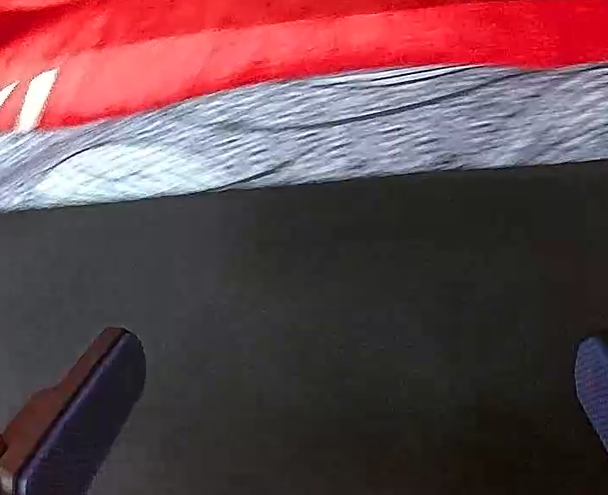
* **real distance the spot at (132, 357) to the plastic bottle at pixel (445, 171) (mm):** no plastic bottle in view
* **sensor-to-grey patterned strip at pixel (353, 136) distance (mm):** 155
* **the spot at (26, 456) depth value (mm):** 73
